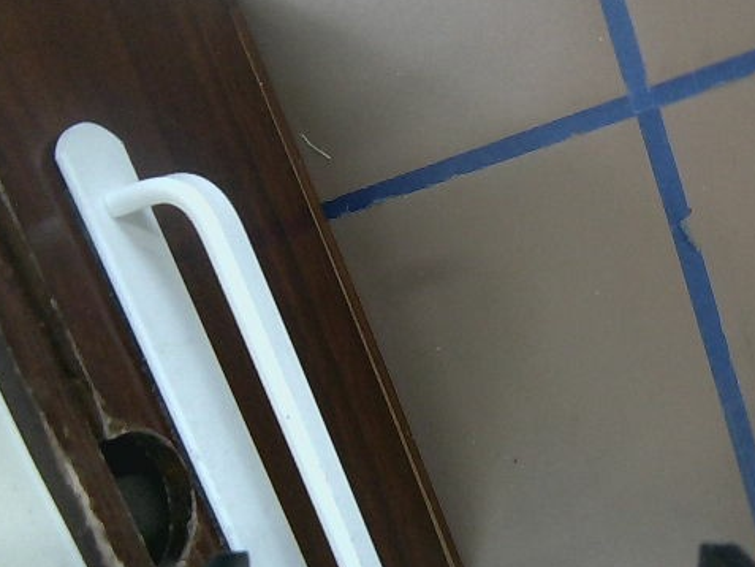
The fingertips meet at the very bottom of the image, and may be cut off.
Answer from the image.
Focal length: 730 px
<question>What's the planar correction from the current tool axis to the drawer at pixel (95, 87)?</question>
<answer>Left 0.111 metres / up 0.116 metres.</answer>
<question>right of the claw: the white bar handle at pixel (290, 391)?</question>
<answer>No.</answer>
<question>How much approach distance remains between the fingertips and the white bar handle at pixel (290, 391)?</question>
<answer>~0.049 metres.</answer>
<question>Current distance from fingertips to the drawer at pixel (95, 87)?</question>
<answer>~0.178 metres.</answer>
